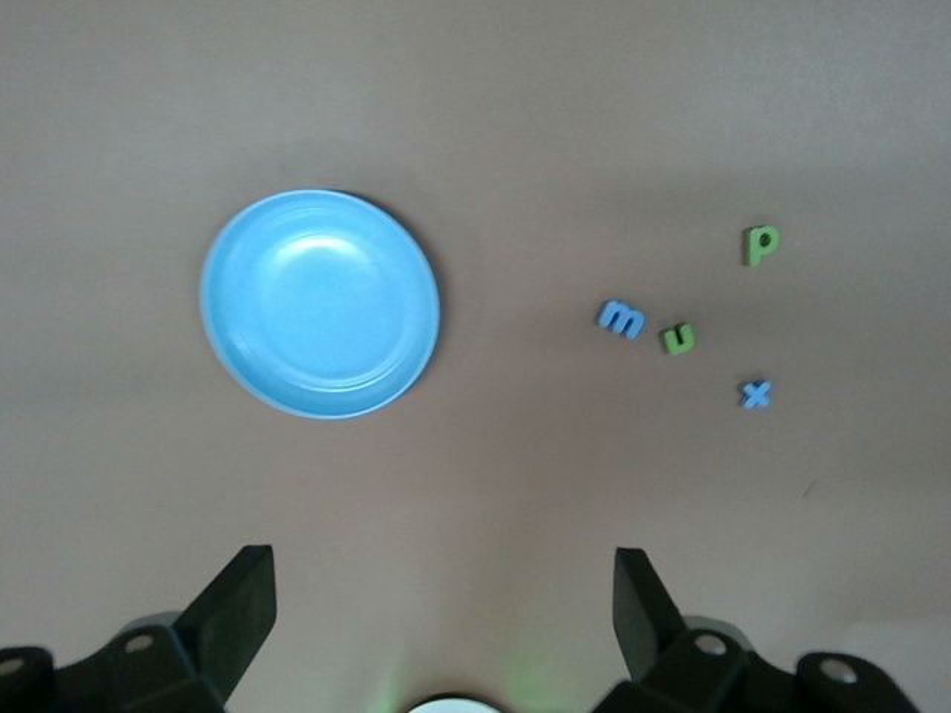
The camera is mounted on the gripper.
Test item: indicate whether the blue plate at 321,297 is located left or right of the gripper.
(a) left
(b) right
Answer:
a
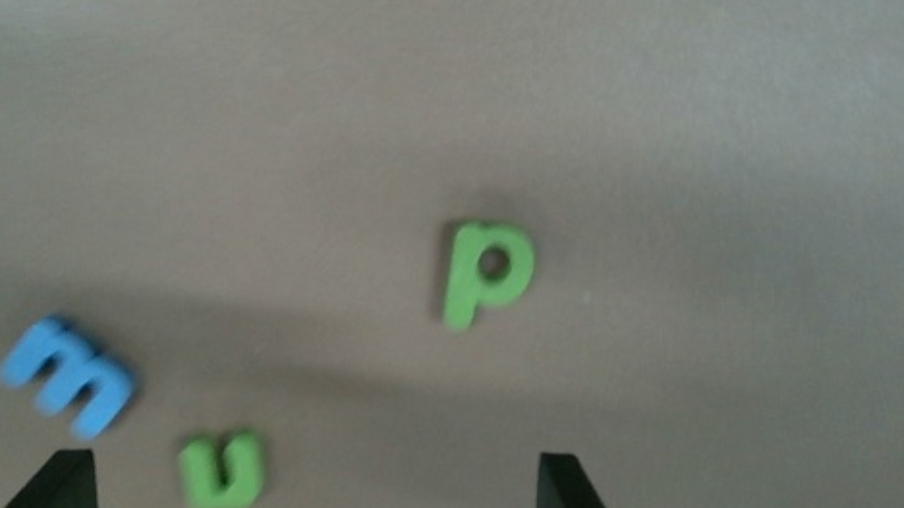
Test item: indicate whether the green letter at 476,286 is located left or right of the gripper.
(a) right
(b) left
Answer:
a
